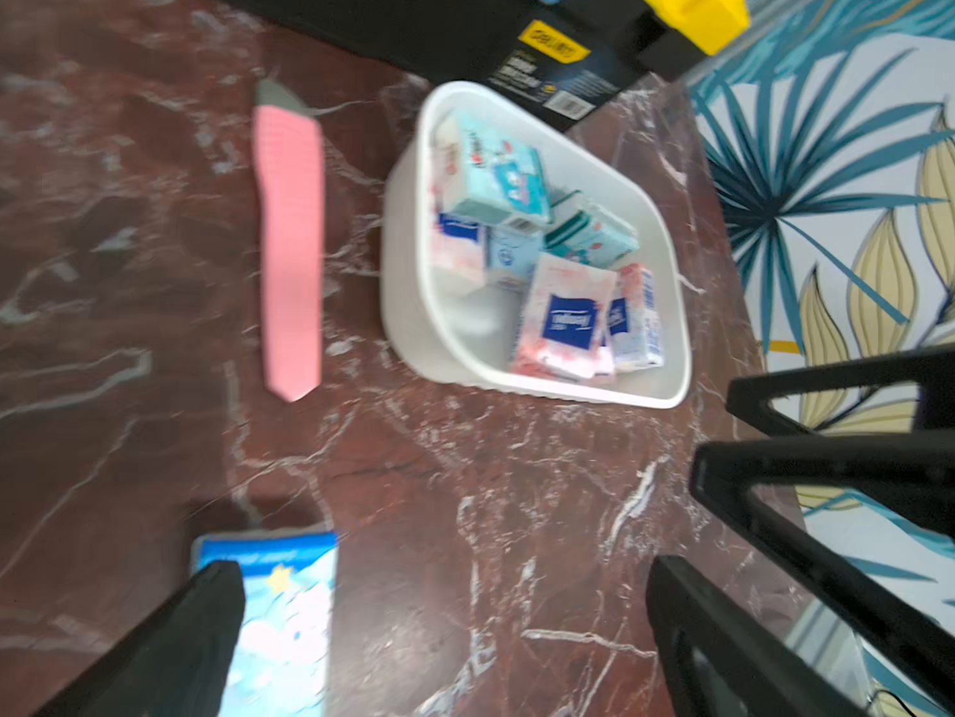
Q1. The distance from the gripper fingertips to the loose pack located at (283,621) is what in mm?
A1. about 106 mm

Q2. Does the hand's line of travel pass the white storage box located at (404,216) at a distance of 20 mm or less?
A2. no

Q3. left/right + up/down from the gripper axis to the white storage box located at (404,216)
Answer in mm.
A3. 20 mm left; 39 mm up

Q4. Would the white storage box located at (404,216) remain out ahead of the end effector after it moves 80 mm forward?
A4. yes

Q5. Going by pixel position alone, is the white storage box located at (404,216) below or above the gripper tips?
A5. above

